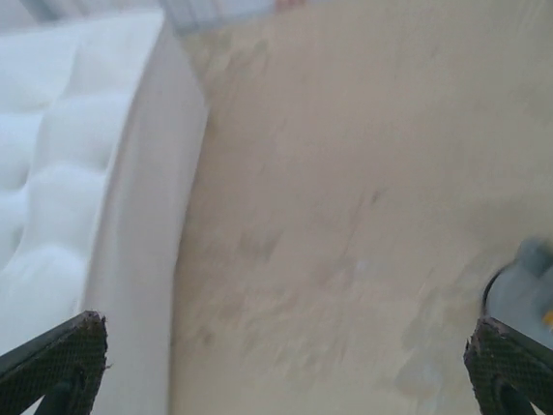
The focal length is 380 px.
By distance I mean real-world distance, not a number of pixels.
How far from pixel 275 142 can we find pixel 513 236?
7.81 inches

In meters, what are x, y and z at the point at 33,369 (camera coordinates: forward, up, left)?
(0.073, -0.031, 0.046)

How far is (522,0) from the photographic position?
0.35 m

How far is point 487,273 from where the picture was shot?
0.25 m

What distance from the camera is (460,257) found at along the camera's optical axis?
26.2 cm

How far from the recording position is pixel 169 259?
27.7 centimetres

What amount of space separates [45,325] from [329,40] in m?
0.34

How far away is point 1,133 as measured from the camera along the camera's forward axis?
27.8 cm

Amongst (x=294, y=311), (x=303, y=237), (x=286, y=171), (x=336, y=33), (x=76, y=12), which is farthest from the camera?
(x=76, y=12)

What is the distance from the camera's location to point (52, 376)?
0.258 ft

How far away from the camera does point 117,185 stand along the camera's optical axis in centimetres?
21.9

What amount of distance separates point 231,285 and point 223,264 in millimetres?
18

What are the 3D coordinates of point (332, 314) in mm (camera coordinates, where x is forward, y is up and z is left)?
(262, -74, -38)

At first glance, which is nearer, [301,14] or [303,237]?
[303,237]

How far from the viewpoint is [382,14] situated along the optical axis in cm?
38.0

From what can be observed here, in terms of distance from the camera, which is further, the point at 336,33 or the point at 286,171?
the point at 336,33

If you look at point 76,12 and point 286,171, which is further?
point 76,12

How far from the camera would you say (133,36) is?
27.5 centimetres

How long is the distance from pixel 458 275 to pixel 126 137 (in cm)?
23.4

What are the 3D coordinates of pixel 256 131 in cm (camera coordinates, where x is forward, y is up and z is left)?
(34.5, 6.9, 1.8)

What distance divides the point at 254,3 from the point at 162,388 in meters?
0.39

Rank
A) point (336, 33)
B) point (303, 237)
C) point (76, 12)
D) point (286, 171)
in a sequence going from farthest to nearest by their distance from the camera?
point (76, 12) → point (336, 33) → point (286, 171) → point (303, 237)

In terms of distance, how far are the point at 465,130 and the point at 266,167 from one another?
0.546 ft
